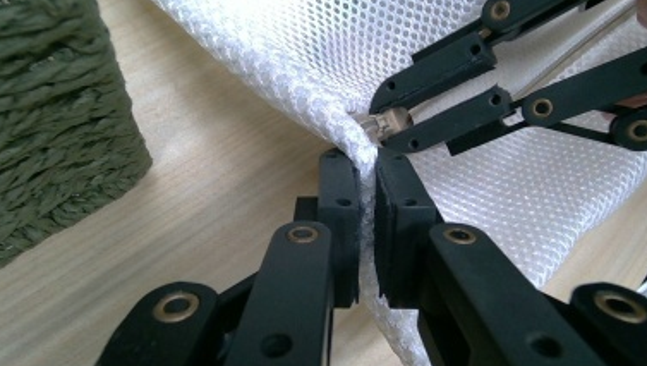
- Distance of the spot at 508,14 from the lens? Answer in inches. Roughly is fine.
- 4 inches
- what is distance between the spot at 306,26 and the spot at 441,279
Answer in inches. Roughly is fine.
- 5 inches
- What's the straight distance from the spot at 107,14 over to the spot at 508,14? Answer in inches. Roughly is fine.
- 5 inches
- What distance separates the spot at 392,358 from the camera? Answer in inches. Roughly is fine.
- 5 inches
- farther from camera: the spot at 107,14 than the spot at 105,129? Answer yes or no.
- yes
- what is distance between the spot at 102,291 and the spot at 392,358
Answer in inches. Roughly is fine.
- 4 inches
